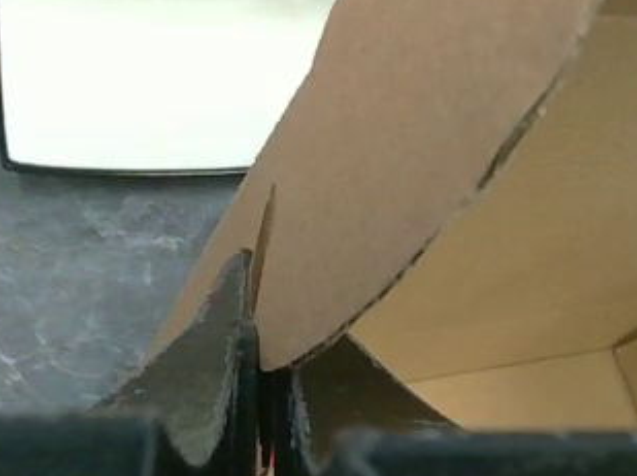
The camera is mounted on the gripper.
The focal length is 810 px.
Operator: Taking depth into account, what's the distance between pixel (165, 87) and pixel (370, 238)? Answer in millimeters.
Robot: 322 millimetres
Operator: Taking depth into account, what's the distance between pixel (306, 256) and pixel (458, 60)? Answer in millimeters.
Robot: 34 millimetres
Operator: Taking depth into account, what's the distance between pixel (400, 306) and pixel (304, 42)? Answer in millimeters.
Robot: 214 millimetres
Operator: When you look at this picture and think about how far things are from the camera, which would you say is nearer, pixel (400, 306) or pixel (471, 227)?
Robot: pixel (471, 227)
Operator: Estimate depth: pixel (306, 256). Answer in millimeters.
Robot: 106 millimetres
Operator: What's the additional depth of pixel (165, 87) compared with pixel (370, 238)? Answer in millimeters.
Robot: 303 millimetres
